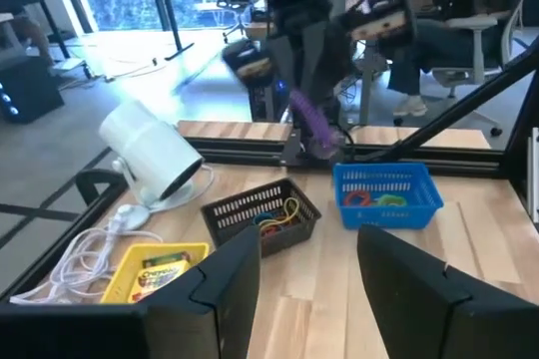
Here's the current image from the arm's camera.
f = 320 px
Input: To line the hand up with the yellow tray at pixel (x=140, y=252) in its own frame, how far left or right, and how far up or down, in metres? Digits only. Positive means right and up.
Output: -0.208, -0.186
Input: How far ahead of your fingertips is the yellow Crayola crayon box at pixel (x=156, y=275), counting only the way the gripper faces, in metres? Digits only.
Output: 0.255
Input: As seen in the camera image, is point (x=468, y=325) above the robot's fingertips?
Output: no
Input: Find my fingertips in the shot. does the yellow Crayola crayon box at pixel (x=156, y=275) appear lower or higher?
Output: lower
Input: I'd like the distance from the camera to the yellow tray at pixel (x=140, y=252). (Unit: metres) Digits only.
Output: 0.442
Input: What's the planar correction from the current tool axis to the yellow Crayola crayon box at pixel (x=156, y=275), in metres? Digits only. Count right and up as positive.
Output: -0.177, -0.201
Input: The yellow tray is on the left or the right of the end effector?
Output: left
